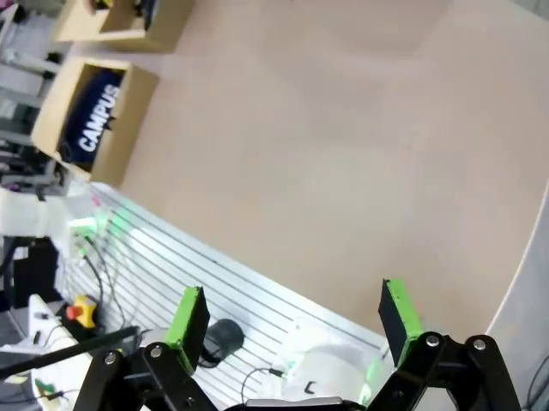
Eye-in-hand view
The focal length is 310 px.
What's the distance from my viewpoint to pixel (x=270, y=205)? 48.4 centimetres
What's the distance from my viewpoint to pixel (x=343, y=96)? 44.3 centimetres
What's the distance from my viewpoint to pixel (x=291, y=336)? 60.6 centimetres
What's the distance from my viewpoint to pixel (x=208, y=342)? 59.4 centimetres
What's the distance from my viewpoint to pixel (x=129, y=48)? 56.7 centimetres
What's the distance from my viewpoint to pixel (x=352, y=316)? 43.6 centimetres
